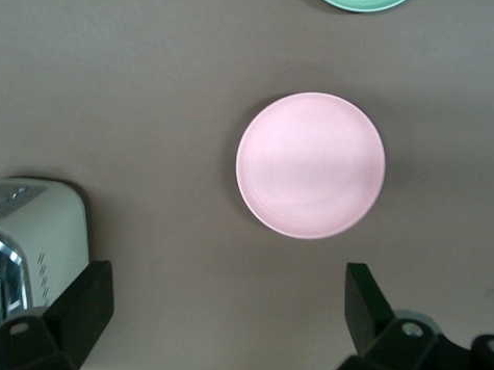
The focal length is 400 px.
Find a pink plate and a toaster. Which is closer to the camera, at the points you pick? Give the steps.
Pink plate: pixel (309, 154), depth ≈ 56.3 cm
Toaster: pixel (4, 244), depth ≈ 38.8 cm
Comparison: 38.8 < 56.3
Closer: toaster
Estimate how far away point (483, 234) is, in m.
0.60
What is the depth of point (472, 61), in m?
0.56
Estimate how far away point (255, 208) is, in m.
0.56
